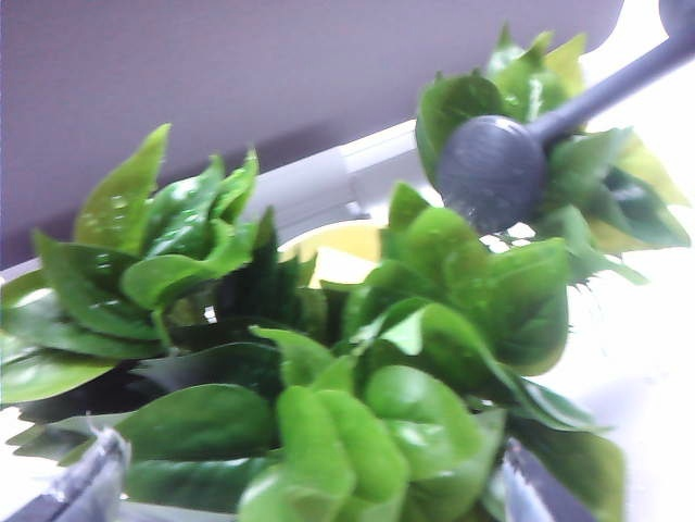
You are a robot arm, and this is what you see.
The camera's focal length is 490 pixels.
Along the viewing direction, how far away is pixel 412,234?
It's about 17.2 centimetres away.
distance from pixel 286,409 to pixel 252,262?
approx 9.4 centimetres
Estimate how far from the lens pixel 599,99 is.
Depth: 25.2 centimetres.
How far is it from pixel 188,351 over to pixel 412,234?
It comes to 11.3 centimetres.
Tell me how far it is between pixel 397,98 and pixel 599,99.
Around 34.6 centimetres.
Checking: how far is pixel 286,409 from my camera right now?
It's roughly 15.5 centimetres from the lens.
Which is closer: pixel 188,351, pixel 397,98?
Pixel 188,351 is the nearer one.
